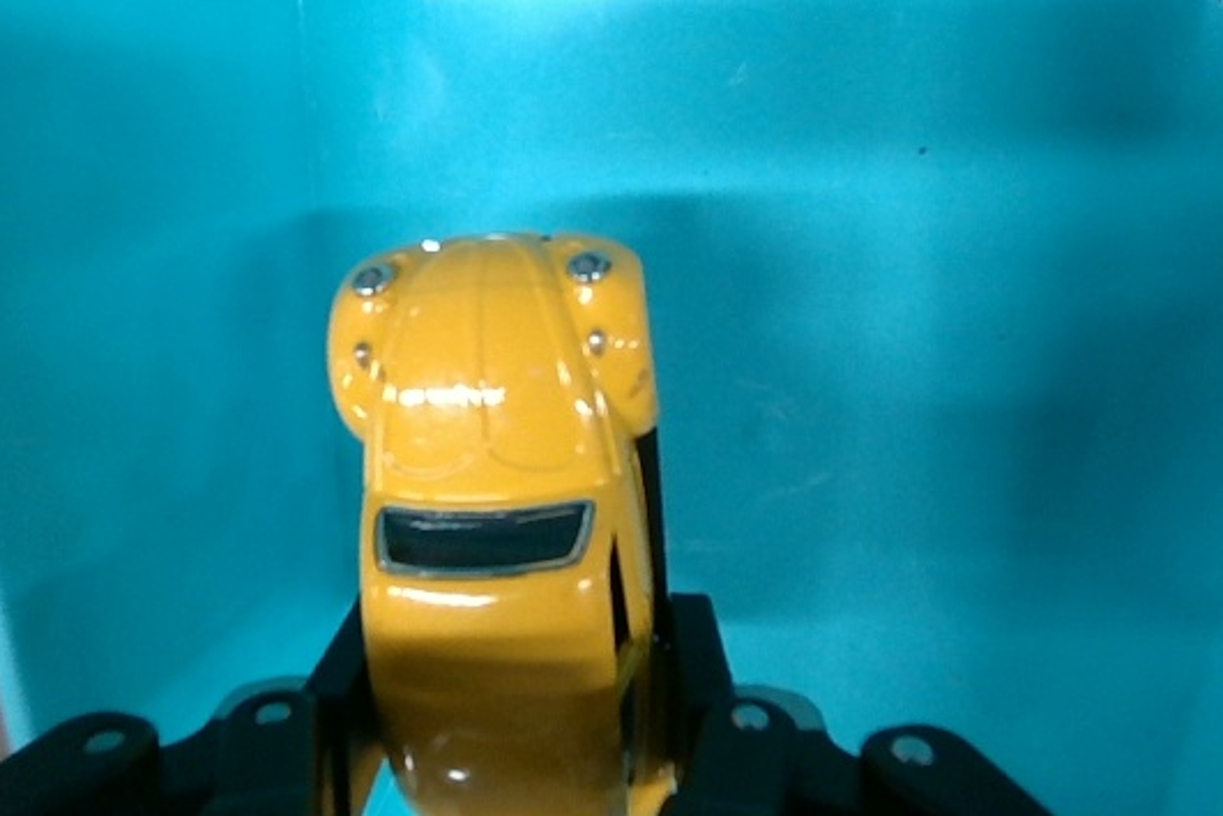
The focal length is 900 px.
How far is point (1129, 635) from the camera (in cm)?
21.4
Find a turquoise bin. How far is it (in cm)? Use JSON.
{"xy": [929, 70], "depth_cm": 18.1}
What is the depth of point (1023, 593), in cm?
21.6
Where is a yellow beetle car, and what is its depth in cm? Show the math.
Position in the image: (487, 358)
Edge pixels: (363, 565), (649, 533)
Size in the image = √((649 − 363)² + (565 − 533)²) = 288 px
Real size ≈ 4.2 cm
Depth = focal length × real size ÷ size in the image = 900 × 4.2 ÷ 288 = 13.1 cm
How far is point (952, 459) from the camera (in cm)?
20.8
